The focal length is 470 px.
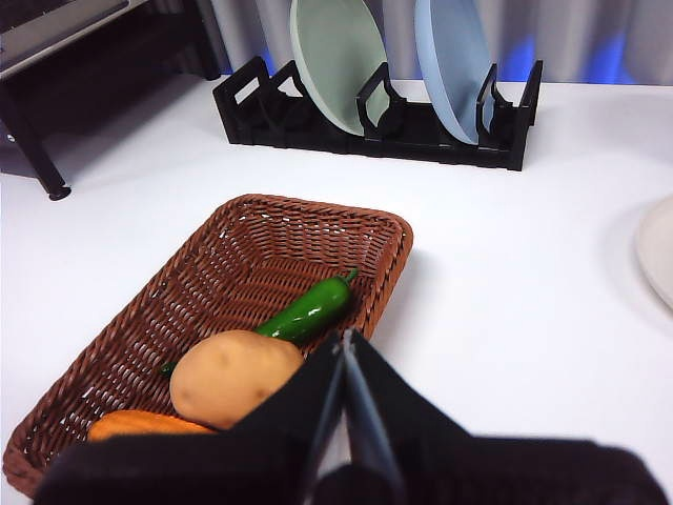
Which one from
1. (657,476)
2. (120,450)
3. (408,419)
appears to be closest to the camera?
(120,450)

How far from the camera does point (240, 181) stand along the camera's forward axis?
62.1cm

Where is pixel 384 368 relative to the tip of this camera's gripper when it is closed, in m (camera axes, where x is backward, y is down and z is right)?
(0.019, -0.004, 0.008)

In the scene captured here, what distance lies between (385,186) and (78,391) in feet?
1.232

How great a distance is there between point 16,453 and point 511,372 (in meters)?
0.337

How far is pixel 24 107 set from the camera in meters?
0.598

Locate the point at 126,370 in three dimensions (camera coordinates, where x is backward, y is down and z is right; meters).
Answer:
(-0.363, 0.091, -0.166)

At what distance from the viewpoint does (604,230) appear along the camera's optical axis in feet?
1.510

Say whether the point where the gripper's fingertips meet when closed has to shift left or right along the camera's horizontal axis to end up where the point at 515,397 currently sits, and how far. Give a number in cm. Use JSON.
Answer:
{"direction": "right", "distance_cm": 12.3}

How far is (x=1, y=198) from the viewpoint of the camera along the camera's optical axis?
2.202 feet

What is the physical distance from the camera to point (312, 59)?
1.860ft

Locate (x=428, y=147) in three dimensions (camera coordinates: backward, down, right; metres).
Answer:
(-0.582, -0.127, 0.103)

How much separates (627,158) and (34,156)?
72.5 cm

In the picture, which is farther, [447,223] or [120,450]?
[447,223]

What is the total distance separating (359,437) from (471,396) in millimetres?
273

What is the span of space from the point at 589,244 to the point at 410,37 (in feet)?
1.505

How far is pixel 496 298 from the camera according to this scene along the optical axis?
0.417 meters

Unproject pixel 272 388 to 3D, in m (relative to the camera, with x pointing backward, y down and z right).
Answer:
(-0.300, 0.087, -0.045)

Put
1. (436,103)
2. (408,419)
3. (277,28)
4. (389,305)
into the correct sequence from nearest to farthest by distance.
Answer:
1. (408,419)
2. (389,305)
3. (436,103)
4. (277,28)

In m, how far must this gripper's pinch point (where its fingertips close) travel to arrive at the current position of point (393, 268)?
0.247

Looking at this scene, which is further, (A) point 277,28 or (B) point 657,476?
(A) point 277,28

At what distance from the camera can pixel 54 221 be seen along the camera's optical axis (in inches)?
24.02

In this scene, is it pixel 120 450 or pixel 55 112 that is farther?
pixel 55 112

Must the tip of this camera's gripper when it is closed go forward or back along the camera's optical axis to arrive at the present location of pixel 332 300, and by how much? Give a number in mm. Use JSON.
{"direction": "forward", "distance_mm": 256}

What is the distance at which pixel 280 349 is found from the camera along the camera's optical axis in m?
0.316

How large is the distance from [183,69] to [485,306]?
80.3 centimetres

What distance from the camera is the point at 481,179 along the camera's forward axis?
552mm
